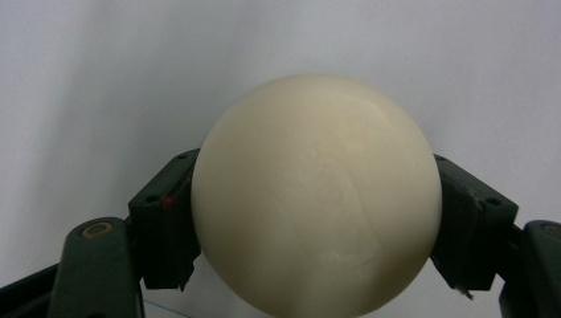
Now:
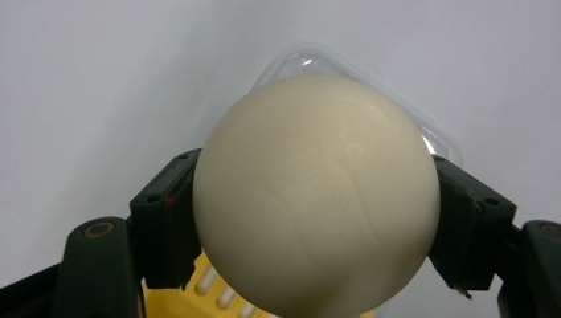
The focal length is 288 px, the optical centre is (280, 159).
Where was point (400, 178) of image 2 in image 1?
moved
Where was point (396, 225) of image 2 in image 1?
moved
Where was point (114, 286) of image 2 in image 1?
on the gripper
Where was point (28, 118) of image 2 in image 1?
out of view
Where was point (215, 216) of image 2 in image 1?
moved
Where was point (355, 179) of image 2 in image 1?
moved
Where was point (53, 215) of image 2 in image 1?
out of view
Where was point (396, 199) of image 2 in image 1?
moved
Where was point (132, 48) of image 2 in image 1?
out of view
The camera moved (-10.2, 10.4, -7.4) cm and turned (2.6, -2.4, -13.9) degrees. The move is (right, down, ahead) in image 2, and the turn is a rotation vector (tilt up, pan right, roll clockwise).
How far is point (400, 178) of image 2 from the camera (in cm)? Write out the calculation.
Match in image 1: it moved, so can't triangulate
Depth ~ 7.0 cm
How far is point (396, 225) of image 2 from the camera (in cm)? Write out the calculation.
Match in image 1: it moved, so can't triangulate
Depth ~ 7.0 cm
